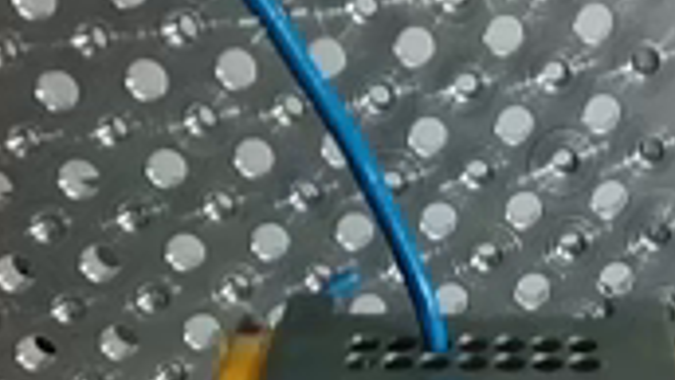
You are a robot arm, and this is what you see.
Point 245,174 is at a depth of 29 centimeters.
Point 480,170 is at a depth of 30 centimeters.
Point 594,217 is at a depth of 30 centimeters.
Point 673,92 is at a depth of 29 centimeters.
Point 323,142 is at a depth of 29 centimeters.
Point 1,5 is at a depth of 28 centimeters.
